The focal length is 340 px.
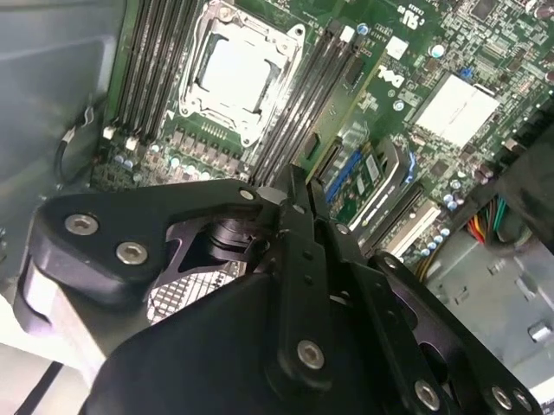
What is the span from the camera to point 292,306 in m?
0.07

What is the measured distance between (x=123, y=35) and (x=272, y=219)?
8.60 inches

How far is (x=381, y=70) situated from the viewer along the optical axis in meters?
0.25

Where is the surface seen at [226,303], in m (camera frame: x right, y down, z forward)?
(-0.011, 0.021, 0.075)

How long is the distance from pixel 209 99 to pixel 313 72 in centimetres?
8.3

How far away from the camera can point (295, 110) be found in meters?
0.27

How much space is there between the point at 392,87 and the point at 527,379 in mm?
212

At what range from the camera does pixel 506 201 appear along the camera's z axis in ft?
0.81

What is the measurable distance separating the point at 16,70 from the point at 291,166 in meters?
0.15

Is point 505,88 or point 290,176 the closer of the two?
point 290,176

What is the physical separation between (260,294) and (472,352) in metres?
0.06

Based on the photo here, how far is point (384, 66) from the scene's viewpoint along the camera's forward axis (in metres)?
0.25

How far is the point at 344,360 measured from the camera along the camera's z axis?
2.93 inches

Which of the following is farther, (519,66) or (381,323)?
(519,66)

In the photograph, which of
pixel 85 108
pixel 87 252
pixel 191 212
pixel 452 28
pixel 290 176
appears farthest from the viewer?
pixel 85 108

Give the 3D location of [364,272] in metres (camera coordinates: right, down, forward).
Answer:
(0.025, 0.019, 0.098)

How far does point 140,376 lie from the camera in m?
0.05

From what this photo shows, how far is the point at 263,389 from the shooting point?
0.06m

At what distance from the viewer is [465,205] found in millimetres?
291

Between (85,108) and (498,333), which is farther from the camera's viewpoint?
(85,108)

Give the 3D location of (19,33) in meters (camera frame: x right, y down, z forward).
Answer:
(-0.125, -0.084, 0.165)

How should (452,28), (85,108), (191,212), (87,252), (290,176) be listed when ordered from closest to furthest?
(87,252) < (191,212) < (290,176) < (452,28) < (85,108)

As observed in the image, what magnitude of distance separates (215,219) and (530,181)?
0.762ft
